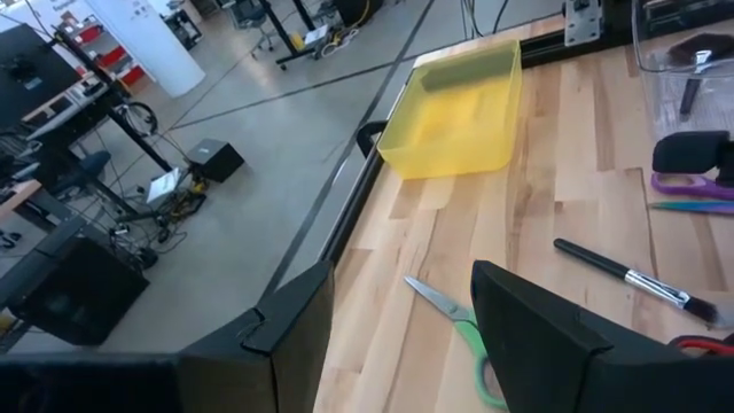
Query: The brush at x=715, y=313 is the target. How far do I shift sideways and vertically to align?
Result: Just 0.259 m right and 0.119 m down.
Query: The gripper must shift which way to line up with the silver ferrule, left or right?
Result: My answer: right.
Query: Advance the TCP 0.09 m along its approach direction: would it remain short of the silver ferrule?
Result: Yes
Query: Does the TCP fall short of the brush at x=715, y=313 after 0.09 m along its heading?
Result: Yes
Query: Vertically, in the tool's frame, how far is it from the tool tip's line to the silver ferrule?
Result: Go 0.113 m down.
